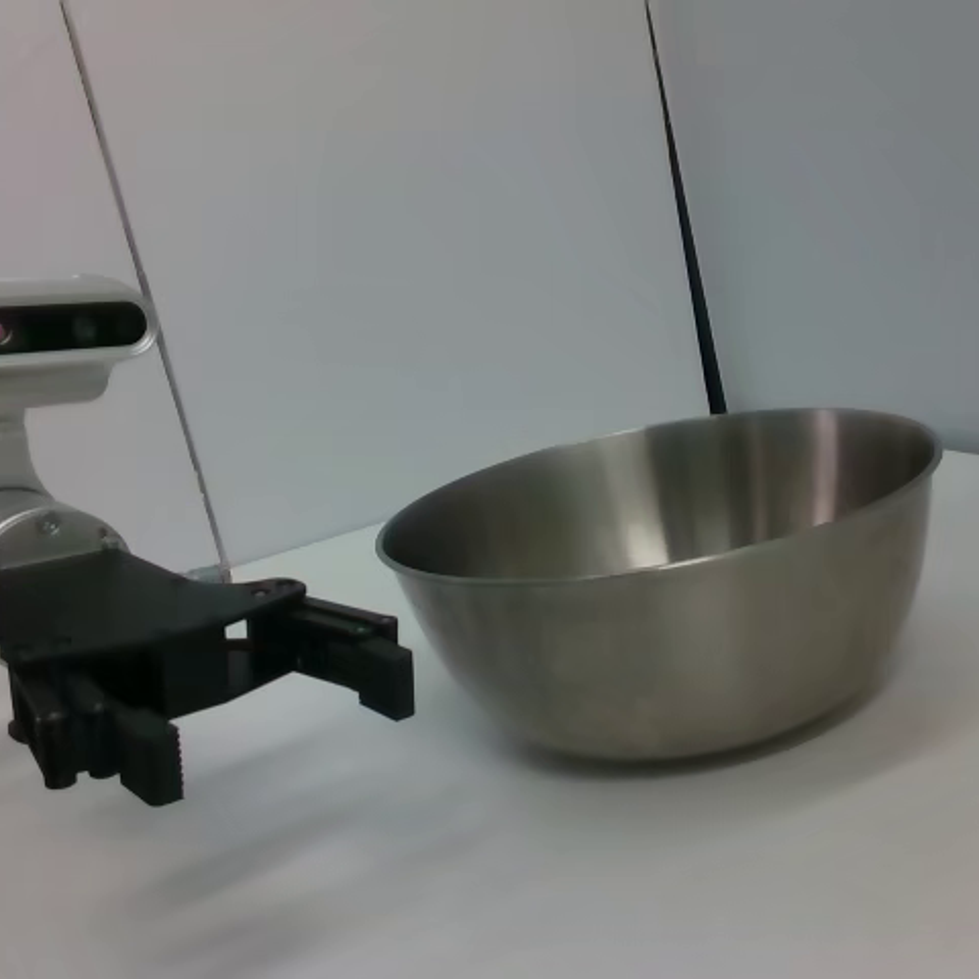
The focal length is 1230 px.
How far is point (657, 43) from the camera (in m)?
0.953
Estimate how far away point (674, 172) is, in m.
0.980
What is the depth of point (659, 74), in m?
0.958
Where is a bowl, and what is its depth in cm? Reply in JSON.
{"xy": [680, 590], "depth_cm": 39.8}
